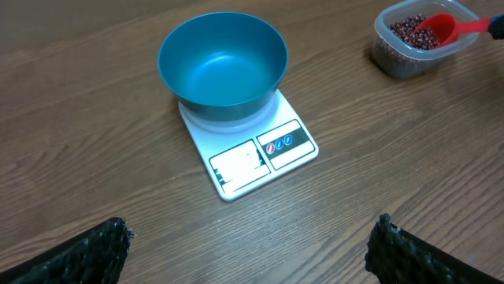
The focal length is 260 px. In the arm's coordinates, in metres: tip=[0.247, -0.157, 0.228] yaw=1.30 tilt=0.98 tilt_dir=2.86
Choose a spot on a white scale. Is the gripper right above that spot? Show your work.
White scale: at (254, 147)
Where the gripper would land: (247, 273)
Error right in the picture ≈ 0.008 m
Error up in the picture ≈ 0.156 m
Picture right, in the arm's axes = (cos(yaw), sin(yaw)) = (cos(1.30), sin(1.30)) = (0.267, 0.964)
Picture up, in the arm's axes = (-sin(yaw), cos(yaw)) = (-0.964, 0.267)
Move = error right × picture right + error up × picture up = 0.008 × (0.267, 0.964) + 0.156 × (-0.964, 0.267) = (-0.148, 0.049) m
Target = tip + move = (0.247, -0.157) + (-0.148, 0.049) = (0.099, -0.108) m
Length of the move = √((-0.148)² + 0.049²) = 0.156 m
Lined up (within 0.02 m)? 0.156 ≥ 0.02, so no
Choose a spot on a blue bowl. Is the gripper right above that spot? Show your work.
Blue bowl: at (223, 60)
Where the gripper would land: (247, 273)
Error right in the picture ≈ -0.044 m
Error up in the picture ≈ 0.295 m
Picture right, in the arm's axes = (cos(yaw), sin(yaw)) = (cos(1.30), sin(1.30)) = (0.267, 0.964)
Picture up, in the arm's axes = (-sin(yaw), cos(yaw)) = (-0.964, 0.267)
Move = error right × picture right + error up × picture up = -0.044 × (0.267, 0.964) + 0.295 × (-0.964, 0.267) = (-0.296, 0.036) m
Target = tip + move = (0.247, -0.157) + (-0.296, 0.036) = (-0.049, -0.121) m
Length of the move = √((-0.296)² + 0.036²) = 0.298 m
Lined up (within 0.02 m)? 0.298 ≥ 0.02, so no
